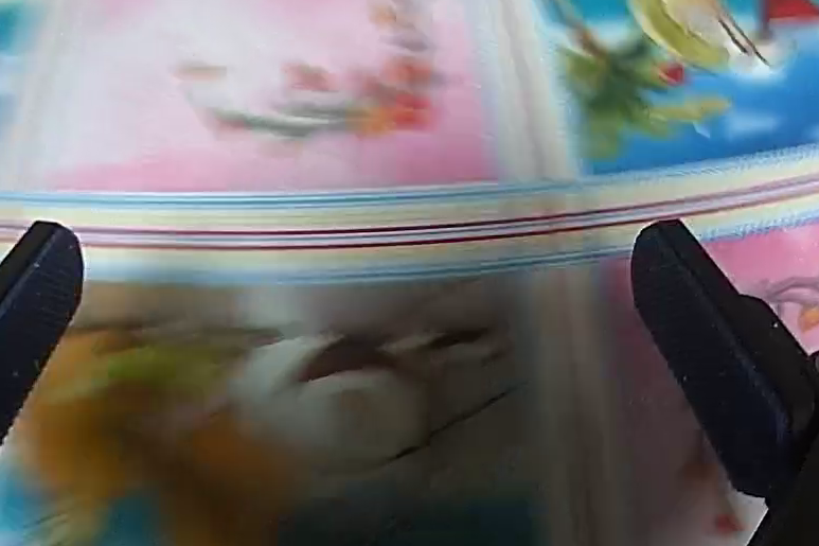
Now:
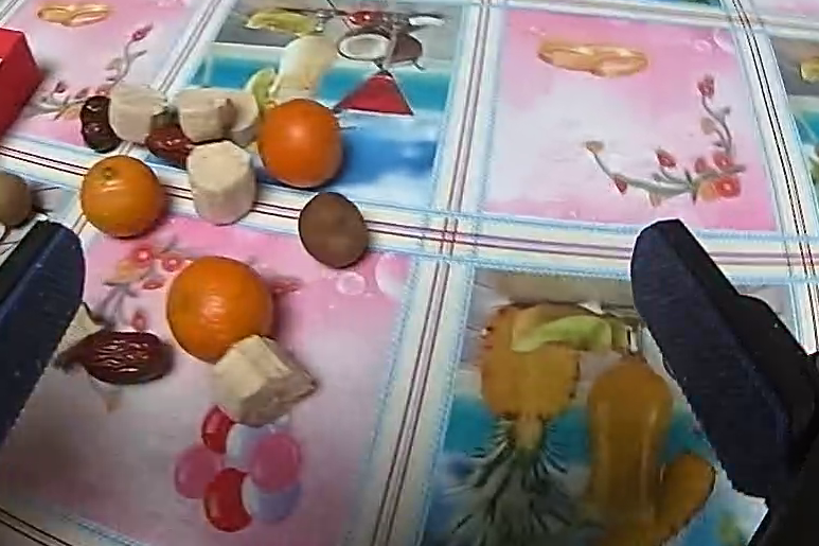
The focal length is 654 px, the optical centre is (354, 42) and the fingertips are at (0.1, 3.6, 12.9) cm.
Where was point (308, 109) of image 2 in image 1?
out of view
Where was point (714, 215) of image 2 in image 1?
[388, 164]
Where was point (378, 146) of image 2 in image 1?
out of view
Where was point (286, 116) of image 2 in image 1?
out of view
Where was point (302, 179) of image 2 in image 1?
out of view
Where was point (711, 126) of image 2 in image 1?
[396, 17]
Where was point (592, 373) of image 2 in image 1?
[166, 434]
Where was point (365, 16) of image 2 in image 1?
out of view
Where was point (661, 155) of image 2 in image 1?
[306, 72]
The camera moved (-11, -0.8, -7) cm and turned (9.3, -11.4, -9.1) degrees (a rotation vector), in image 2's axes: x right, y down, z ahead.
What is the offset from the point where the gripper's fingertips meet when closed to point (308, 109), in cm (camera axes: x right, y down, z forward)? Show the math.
Same point in image 1: out of view, so can't triangulate
Depth ≈ 24.9 cm
Right of the camera = (x − centre x) × depth ÷ focal length = (308 − 354) × 24.9 ÷ 654 = -1.8 cm
Down from the camera = (y − centre y) × depth ÷ focal length = (109 − 42) × 24.9 ÷ 654 = 2.6 cm
Offset = (right, down, depth) − fingertips = (-1.8, 2.6, 24.9) − (0.1, 3.6, 12.9) = (-1.9, -1.0, 12.0) cm
Between the fingers? no
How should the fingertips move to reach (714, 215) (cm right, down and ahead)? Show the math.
Same point in image 1: (388, 164)
Lens distortion: too large to triangulate
Depth ≈ 22.3 cm
Right of the camera ≈ 14.2 cm
Down from the camera ≈ 6.8 cm
Offset = (right, down, depth) − fingertips = (14.2, 6.8, 22.3) − (0.1, 3.6, 12.9) = (14.1, 3.2, 9.4) cm
Between the fingers? no
